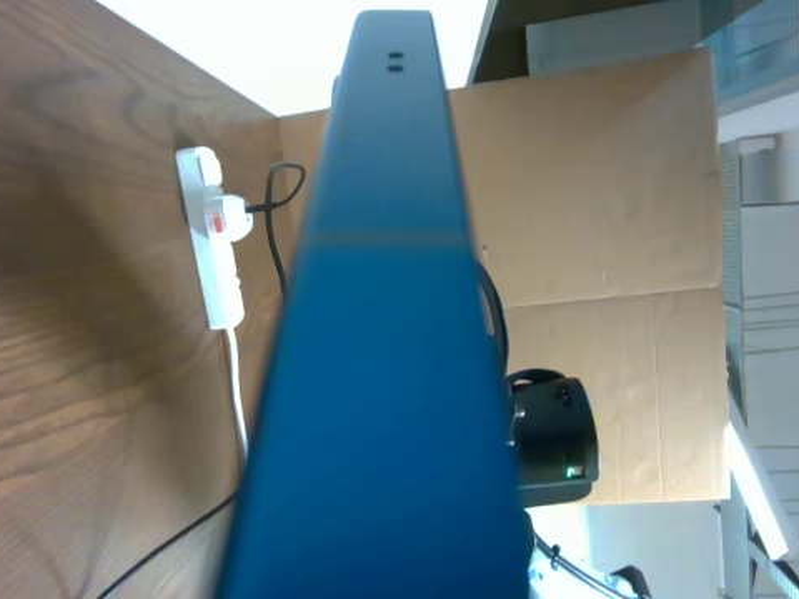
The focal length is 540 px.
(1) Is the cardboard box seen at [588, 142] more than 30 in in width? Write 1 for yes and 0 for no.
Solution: 0
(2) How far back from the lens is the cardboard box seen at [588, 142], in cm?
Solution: The cardboard box seen at [588, 142] sits about 92.8 cm away.
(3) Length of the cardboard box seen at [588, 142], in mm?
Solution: Probably 792 mm.
